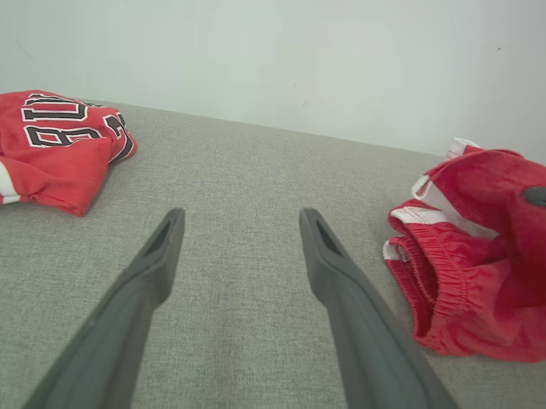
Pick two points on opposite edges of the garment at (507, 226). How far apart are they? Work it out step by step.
Real span ≈ 13.9 cm
Edge pixels: (496, 357), (514, 152)
Span in pixels = √((514 - 496)² + (357 - 152)²) = 206 px
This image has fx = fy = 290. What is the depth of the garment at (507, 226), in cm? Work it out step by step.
Depth = focal length · real span / span in pixels = 290 · 13.9 / 206 = 19.6 cm
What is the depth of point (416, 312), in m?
0.20
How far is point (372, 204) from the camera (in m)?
0.31
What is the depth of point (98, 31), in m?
0.53
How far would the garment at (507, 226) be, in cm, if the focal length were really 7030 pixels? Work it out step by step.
Depth = focal length · real span / span in pixels = 7030 · 13.9 / 206 = 474.4 cm
